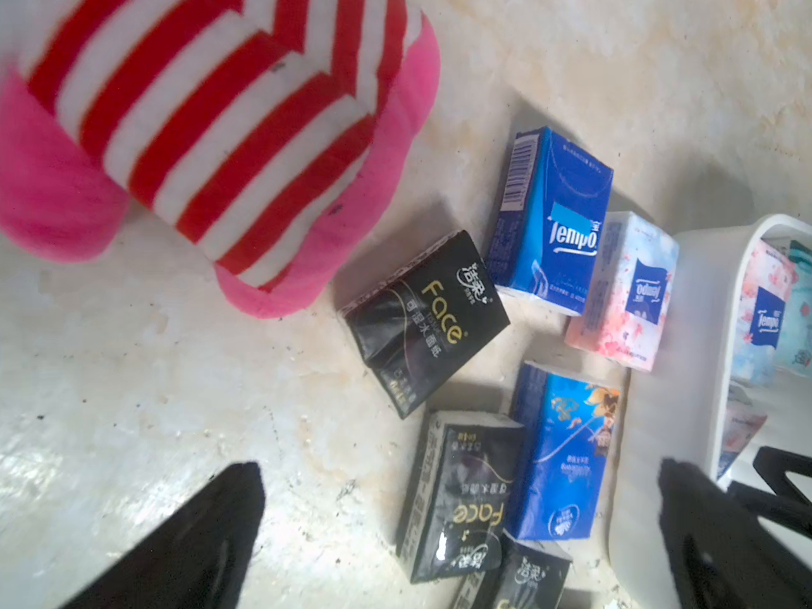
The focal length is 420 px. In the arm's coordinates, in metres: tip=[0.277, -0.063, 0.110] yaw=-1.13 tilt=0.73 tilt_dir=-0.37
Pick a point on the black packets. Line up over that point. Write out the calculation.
Black packets: pixel (458, 491)
Spot straight below the gripper: (342, 374)
Offset right in the image ≈ 0.042 m
Offset up in the image ≈ -0.049 m
Image right, in the arm's axes = (cos(yaw), sin(yaw)) = (cos(-1.13), sin(-1.13)) = (0.427, -0.904)
Image up, in the arm's axes = (-sin(yaw), cos(yaw)) = (0.904, 0.427)
Move = offset right * image right + offset up * image up = 0.042 * (0.427, -0.904) + (-0.049) * (0.904, 0.427) = (-0.026, -0.059) m
New position = tip + move = (0.277, -0.063) + (-0.026, -0.059) = (0.251, -0.122) m
Length of the move = sqrt((-0.026)^2 + (-0.059)^2) = 0.064 m
Lined up already (within 0.02 m)? 0.064 >= 0.02, so no
